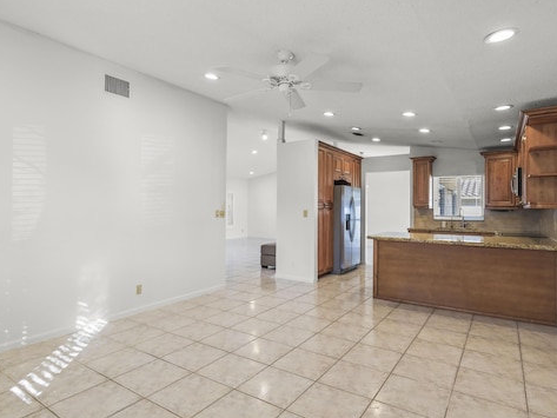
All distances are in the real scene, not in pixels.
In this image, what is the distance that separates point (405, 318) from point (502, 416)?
1900mm

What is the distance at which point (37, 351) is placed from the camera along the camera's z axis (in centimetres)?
298

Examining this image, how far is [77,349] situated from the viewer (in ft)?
10.0

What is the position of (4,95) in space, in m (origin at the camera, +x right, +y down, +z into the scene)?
(-2.40, -0.99, 2.92)

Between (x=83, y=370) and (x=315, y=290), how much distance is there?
3407 mm

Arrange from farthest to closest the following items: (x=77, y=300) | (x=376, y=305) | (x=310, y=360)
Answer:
(x=376, y=305)
(x=77, y=300)
(x=310, y=360)

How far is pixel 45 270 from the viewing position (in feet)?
10.5

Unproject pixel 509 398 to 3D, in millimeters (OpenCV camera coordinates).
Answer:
(1604, 1319, 2345)

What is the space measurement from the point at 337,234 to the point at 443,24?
176 inches

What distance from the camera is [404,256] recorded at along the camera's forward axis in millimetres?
4611

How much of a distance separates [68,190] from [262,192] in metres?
10.9

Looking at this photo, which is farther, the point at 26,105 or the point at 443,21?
the point at 26,105

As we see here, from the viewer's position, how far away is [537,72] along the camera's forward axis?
312cm

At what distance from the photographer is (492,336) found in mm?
3516

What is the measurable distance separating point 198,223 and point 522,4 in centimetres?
406

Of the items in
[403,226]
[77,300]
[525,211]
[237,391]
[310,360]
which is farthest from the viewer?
[403,226]

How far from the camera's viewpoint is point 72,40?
3.19m

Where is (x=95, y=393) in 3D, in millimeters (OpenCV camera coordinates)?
(-1272, 1288, 2333)

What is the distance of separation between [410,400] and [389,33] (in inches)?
107

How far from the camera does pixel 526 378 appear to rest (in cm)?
263

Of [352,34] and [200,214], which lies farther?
[200,214]

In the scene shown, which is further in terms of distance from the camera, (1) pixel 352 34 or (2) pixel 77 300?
(2) pixel 77 300

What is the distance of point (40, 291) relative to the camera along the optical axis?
3179mm
